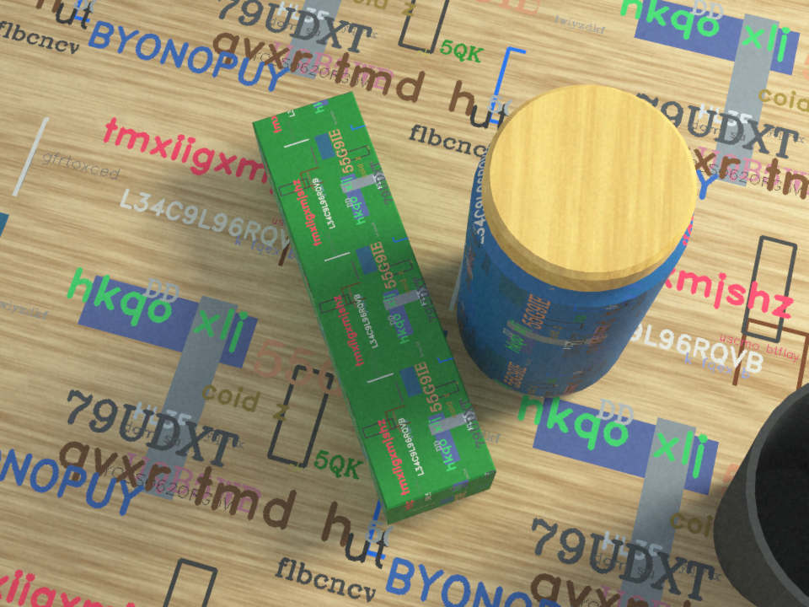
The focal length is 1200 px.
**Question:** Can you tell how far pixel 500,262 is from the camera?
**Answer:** 40.1cm

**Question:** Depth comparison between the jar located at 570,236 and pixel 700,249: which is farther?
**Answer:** pixel 700,249

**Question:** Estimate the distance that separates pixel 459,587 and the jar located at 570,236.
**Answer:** 18.1cm

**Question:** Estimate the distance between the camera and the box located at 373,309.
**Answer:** 49.0cm

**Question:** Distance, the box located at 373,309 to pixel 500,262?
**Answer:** 10.1cm

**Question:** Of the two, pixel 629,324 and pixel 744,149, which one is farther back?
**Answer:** pixel 744,149

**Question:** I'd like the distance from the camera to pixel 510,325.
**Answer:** 44.1cm

